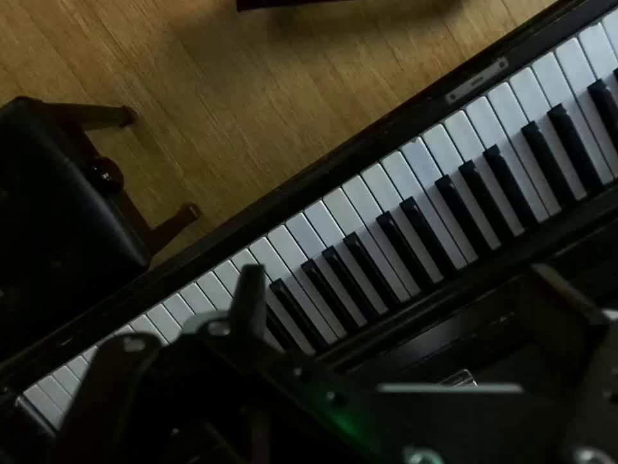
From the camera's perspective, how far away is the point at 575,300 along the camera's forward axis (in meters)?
0.13

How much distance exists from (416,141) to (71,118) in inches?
27.22

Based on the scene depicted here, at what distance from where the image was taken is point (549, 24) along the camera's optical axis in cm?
45.0

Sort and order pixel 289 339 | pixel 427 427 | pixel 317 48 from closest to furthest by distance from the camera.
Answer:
pixel 427 427 → pixel 289 339 → pixel 317 48

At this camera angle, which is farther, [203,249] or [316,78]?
[316,78]

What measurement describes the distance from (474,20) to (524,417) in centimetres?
123.6

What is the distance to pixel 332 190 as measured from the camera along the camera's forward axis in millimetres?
495

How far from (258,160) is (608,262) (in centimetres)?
89.4

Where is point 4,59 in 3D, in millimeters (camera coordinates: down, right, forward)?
(-440, -777, 1196)

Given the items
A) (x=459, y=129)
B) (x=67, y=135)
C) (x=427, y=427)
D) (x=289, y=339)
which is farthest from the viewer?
(x=67, y=135)

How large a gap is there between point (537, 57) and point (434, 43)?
763mm

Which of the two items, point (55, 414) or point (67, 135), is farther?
point (67, 135)

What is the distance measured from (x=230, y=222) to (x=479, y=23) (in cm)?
91.0

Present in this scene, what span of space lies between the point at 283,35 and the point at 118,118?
45.1cm

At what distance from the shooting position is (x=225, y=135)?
1221mm

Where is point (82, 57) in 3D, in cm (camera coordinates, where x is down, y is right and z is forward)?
(-44.3, -57.5, 119.0)

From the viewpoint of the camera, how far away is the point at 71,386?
55.2cm

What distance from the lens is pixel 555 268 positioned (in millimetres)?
488

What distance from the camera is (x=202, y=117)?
47.76 inches

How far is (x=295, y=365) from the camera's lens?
0.10 m

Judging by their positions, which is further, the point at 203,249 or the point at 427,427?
the point at 203,249

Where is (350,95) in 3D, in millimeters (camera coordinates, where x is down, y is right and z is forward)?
(-341, 103, 1186)

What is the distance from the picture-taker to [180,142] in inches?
48.45
